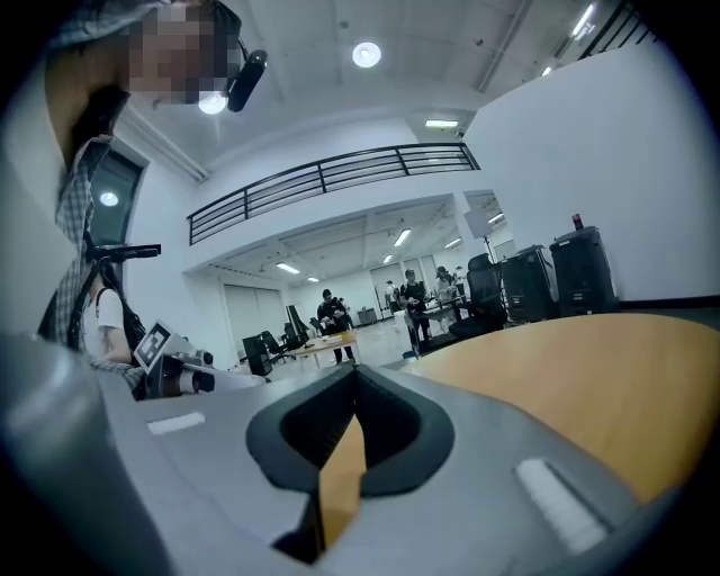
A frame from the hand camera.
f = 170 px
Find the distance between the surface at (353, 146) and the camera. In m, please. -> 3.133 meters
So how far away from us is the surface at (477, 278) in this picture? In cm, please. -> 204.0 centimeters
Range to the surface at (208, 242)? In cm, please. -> 279.2 centimeters
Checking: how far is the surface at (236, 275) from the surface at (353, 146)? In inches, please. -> 181.0 inches
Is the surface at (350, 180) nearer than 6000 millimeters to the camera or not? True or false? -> true
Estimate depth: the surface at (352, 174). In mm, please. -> 3101 millimeters
